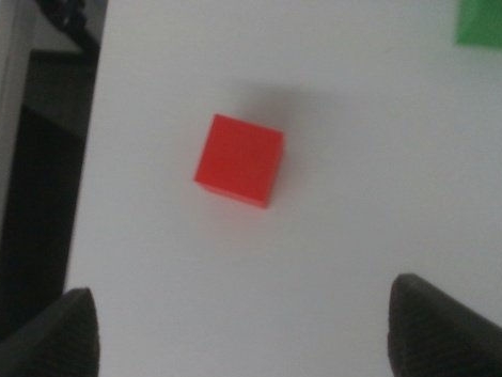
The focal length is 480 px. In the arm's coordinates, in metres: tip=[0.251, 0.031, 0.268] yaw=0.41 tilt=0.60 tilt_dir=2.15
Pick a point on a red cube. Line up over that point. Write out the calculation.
Red cube: pixel (245, 145)
Going straight down, the gripper lands at: (283, 298)
Gap right in the image ~ -0.017 m
Gap up in the image ~ 0.101 m
Image right, in the arm's axes = (cos(yaw), sin(yaw)) = (cos(0.41), sin(0.41)) = (0.917, 0.399)
Image up, in the arm's axes = (-sin(yaw), cos(yaw)) = (-0.399, 0.917)
Move = gap right * image right + gap up * image up = -0.017 * (0.917, 0.399) + 0.101 * (-0.399, 0.917) = (-0.056, 0.086) m
Goal = tip + move = (0.251, 0.031) + (-0.056, 0.086) = (0.195, 0.117) m
Length of the move = sqrt((-0.056)**2 + 0.086**2) = 0.103 m
Already lined up (within 0.02 m)? 0.103 >= 0.02, so no
